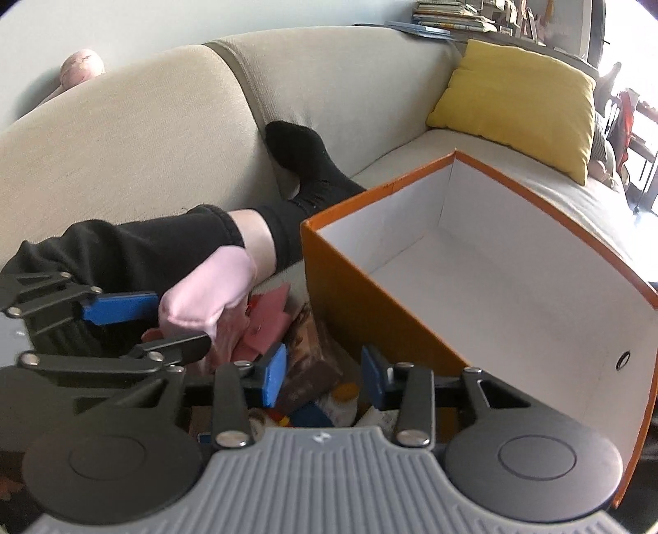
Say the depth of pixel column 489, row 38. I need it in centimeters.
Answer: 73.4 cm
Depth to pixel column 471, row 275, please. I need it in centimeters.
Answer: 32.9 cm
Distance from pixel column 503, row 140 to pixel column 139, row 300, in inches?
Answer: 31.0 in
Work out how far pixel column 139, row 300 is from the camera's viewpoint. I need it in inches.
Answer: 7.0 in
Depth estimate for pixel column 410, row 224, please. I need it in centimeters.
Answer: 34.0 cm
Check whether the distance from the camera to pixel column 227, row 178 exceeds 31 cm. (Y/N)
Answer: Y
